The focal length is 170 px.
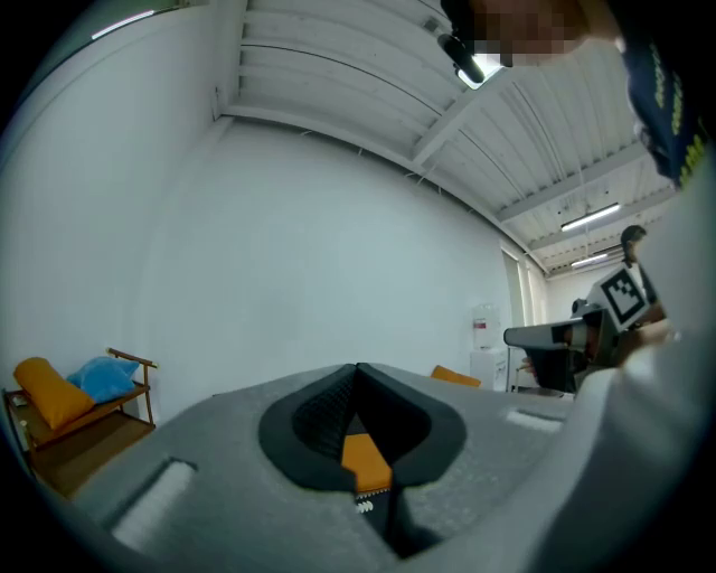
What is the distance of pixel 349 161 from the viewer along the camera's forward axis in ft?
4.504

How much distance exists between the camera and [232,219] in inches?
34.80

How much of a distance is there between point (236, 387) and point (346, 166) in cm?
183.7

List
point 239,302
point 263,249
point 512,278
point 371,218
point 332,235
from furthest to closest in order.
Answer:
1. point 512,278
2. point 371,218
3. point 332,235
4. point 263,249
5. point 239,302

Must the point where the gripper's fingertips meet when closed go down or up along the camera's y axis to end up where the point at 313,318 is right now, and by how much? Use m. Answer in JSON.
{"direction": "down", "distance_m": 0.148}

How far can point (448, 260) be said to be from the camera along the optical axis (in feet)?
5.284

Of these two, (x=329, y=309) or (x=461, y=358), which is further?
(x=461, y=358)

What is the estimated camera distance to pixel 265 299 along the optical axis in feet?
2.919

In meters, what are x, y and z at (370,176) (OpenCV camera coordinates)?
(0.116, -1.025, 1.433)

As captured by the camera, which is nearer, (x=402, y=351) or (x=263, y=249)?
(x=263, y=249)

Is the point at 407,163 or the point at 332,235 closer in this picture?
the point at 332,235

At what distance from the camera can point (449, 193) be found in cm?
197.6

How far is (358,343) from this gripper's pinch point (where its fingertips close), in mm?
998

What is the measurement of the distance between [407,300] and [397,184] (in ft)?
3.910

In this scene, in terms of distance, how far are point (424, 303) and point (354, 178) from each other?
124.5cm

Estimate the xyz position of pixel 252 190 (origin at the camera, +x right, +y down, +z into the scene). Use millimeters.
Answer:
(-735, -651, 969)

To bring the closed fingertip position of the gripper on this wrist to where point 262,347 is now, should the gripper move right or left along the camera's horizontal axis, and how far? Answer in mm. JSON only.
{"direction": "left", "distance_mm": 538}

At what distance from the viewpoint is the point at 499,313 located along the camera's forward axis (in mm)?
1426

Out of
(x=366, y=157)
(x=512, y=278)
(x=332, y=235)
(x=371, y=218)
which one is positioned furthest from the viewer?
(x=512, y=278)

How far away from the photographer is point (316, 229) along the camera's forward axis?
1105 millimetres

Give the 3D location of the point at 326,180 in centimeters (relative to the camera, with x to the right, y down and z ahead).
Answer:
(-26.1, -83.8, 122.4)

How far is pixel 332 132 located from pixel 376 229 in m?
0.974

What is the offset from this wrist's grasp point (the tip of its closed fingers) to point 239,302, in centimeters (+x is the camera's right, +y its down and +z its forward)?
(-66.9, 4.7, 71.8)

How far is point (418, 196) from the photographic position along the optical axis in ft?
5.442

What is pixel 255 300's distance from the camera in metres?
0.866

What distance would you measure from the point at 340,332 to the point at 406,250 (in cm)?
87.3

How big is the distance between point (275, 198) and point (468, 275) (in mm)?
2001
